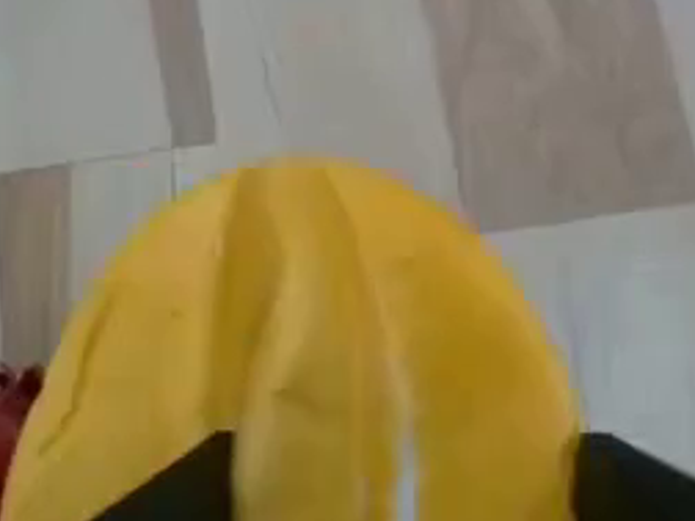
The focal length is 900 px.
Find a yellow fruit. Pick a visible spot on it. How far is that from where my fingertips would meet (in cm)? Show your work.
Where the fingertips would meet: pixel (412, 464), depth ≈ 10.9 cm
Yellow fruit: pixel (354, 450), depth ≈ 9.7 cm
Forward = object depth - fingertip depth = 9.7 - 10.9 = -1.2 cm
Right of the fingertips ≈ -0.7 cm
Down from the fingertips ≈ -0.4 cm
Distance = √(forward² + right² + down²) = √((-1.2)² + (-0.7)² + (-0.4)²) = 1.4 cm
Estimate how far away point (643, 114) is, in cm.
16.9
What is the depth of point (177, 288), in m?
0.11
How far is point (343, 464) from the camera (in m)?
0.10
